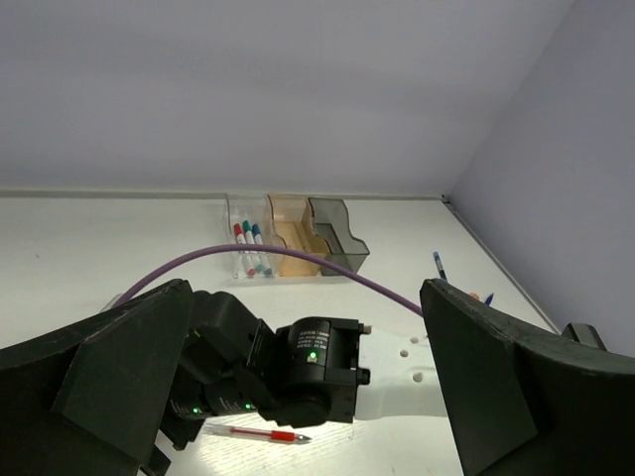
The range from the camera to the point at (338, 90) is 762 mm.
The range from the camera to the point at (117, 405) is 98 mm.
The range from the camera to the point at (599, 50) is 770 mm.
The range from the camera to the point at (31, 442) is 70 mm.
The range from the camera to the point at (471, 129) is 974 mm.
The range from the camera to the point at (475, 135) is 996 mm.
